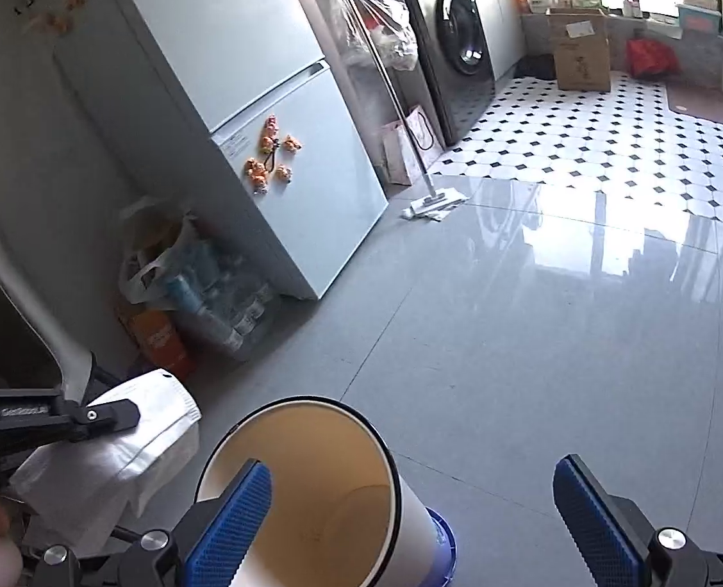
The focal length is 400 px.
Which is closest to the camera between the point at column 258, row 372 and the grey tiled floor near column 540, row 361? The grey tiled floor near column 540, row 361
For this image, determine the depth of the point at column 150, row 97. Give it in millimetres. Approx. 743 millimetres
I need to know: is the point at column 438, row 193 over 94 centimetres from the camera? Yep
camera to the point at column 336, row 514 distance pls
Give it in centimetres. Approx. 51.7 centimetres
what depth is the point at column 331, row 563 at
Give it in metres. Approx. 0.467 metres
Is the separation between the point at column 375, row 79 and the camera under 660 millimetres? Nope
